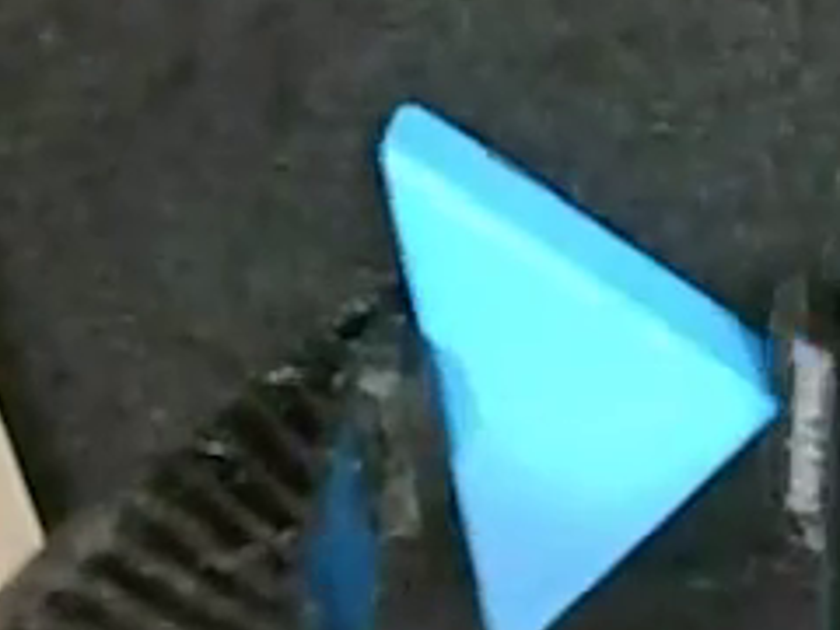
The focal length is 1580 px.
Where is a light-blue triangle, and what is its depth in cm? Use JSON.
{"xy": [603, 386], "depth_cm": 12.8}
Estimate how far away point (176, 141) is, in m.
0.122
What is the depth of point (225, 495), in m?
0.104
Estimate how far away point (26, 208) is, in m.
0.125
